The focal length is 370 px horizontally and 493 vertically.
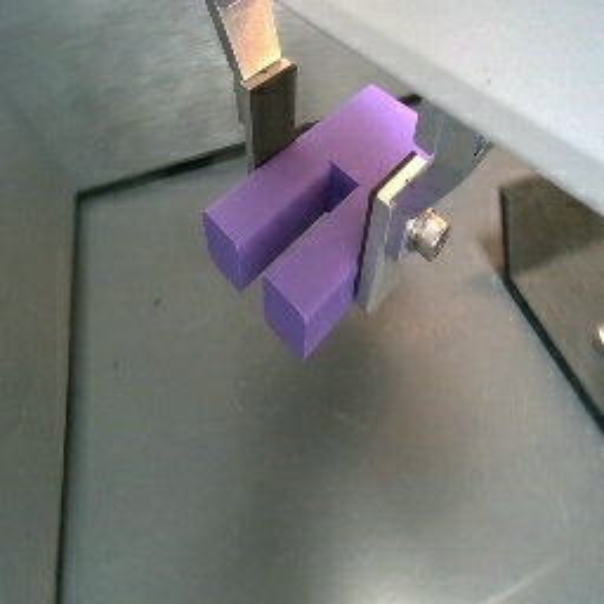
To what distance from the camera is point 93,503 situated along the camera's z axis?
6.64 inches

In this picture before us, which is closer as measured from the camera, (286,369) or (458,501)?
(458,501)

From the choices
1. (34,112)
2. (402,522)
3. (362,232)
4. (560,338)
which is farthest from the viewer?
(34,112)

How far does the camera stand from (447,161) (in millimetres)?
101

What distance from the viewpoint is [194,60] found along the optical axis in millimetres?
265

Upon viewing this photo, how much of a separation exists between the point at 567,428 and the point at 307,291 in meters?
0.15

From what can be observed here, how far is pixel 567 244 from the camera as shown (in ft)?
0.72

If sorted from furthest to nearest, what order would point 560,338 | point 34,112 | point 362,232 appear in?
point 34,112 > point 560,338 > point 362,232

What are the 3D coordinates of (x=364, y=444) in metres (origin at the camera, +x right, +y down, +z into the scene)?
(0.034, 0.051, 0.179)

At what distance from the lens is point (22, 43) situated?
0.799 feet

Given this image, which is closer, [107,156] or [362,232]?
[362,232]

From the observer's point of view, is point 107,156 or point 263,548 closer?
point 263,548

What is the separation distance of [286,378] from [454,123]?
5.05 inches

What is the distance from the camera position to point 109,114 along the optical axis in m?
0.26

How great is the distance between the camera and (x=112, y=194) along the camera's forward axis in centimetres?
26.8

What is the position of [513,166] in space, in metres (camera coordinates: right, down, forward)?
(0.163, -0.077, 0.273)

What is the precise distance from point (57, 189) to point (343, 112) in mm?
194

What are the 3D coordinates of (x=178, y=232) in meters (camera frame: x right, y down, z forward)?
(-0.079, -0.036, 0.249)

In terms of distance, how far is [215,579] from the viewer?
0.15 metres

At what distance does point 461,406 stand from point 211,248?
136mm

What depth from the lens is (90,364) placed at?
0.666 ft

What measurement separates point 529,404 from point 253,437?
140 millimetres

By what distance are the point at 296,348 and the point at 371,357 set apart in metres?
0.08
